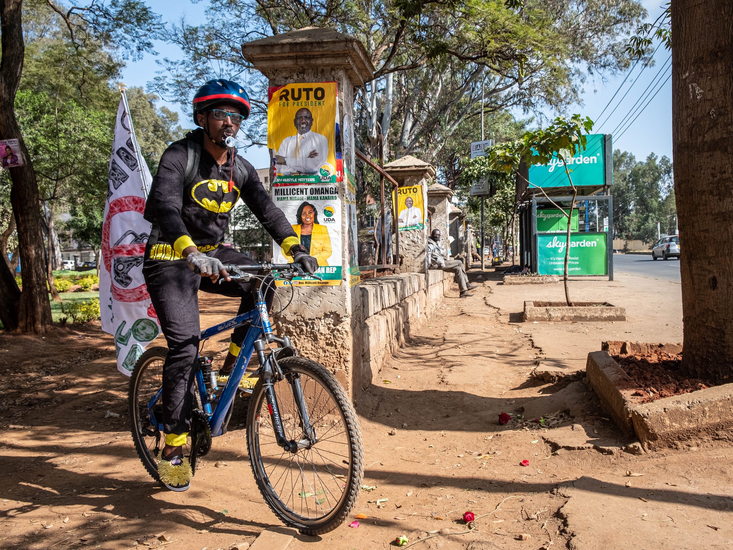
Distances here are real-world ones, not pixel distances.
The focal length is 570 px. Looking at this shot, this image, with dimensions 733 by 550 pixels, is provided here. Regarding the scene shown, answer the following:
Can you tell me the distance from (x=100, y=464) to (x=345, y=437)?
2.16 meters

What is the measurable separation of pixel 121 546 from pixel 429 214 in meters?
15.0

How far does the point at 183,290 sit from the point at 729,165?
3.12 m

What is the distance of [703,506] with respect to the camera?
2.42m

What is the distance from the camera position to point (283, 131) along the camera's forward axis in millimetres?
4095

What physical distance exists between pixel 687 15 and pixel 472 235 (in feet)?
149

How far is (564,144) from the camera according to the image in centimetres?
818

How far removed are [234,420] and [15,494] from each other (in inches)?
55.6

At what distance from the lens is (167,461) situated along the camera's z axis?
9.68 feet

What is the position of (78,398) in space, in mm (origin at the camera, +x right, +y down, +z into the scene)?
(-2911, 1245, 5712)

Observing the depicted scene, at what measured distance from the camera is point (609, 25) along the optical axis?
23069 mm

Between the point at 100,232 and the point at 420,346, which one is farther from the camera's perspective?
the point at 100,232

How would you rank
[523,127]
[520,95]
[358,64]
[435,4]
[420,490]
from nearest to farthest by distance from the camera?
[420,490], [358,64], [435,4], [520,95], [523,127]

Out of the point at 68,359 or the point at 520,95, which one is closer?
the point at 68,359

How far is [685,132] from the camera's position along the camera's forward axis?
346 centimetres

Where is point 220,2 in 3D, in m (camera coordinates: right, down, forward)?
(-4.65, -8.69, 18.01)

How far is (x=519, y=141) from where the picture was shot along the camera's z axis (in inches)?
442

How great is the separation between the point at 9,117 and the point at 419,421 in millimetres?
8350

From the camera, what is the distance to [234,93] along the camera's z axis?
3.01 meters

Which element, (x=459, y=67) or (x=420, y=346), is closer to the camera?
(x=420, y=346)

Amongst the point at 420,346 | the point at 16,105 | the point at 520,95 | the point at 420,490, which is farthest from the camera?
the point at 520,95

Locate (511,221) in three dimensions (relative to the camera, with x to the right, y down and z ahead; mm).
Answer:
(8098, -2963, 31578)

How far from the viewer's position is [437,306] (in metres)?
11.4
